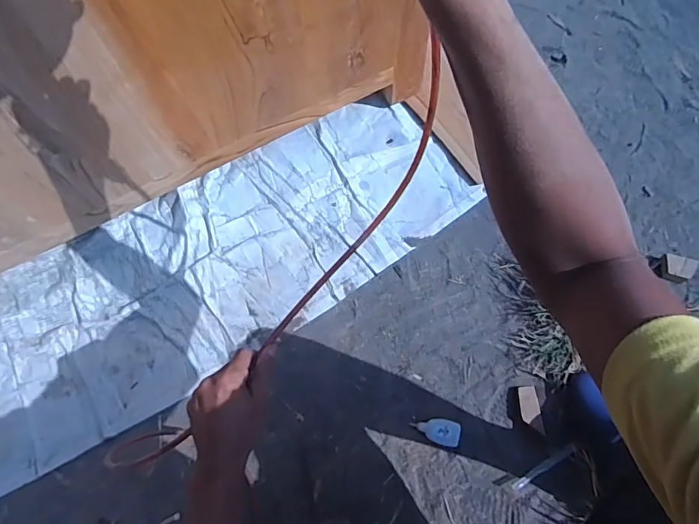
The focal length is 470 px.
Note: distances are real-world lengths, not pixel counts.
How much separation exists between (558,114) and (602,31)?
1074mm

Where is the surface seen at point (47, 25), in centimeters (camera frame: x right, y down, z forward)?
(-36.1, -28.5, 59.1)

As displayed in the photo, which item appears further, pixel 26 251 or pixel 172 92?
pixel 26 251

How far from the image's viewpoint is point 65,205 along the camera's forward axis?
85.1cm

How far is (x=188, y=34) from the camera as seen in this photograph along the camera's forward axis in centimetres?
69.4

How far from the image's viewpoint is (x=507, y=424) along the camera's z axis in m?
0.853

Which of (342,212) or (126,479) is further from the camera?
(342,212)

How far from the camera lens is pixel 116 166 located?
0.830 metres

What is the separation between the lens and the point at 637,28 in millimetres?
1150

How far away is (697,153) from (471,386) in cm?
75.2

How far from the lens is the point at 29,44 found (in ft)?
1.972

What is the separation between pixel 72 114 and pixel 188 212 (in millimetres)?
335

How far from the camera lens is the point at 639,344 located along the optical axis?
28.1 centimetres

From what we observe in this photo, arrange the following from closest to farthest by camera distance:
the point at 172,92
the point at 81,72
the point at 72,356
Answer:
the point at 81,72
the point at 172,92
the point at 72,356

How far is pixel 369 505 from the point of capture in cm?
81.8

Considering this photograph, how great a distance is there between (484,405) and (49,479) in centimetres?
79.1

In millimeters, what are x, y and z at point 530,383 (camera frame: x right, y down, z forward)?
(341, 228, 863)

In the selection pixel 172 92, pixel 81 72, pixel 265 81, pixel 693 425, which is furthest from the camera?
pixel 265 81

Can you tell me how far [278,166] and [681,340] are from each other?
2.982ft

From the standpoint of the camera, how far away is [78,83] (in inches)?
26.60

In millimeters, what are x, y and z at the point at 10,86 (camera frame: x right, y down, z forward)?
(-430, -224, 632)

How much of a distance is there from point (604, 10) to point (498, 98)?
3.764 ft

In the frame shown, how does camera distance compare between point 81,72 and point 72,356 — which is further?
point 72,356
